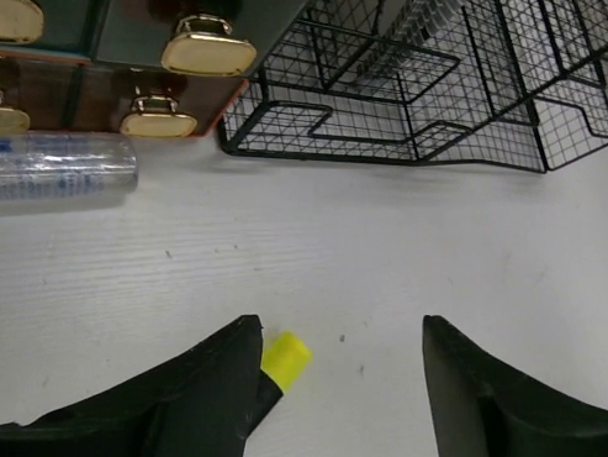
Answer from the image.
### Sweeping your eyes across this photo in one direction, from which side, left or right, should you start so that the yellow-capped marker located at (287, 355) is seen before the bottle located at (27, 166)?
Right

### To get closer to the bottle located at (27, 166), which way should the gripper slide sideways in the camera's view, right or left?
Left

